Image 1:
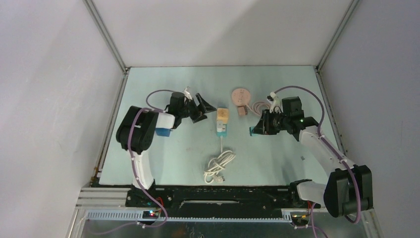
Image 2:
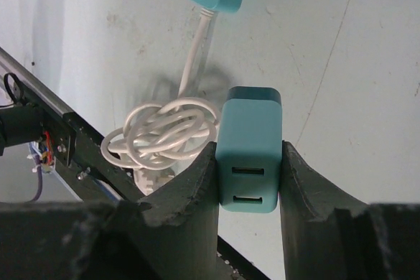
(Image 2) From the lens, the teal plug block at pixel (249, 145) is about 11.8 cm away.
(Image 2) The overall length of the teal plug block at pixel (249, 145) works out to 5.5 cm.
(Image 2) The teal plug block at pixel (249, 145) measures 2.5 cm across.
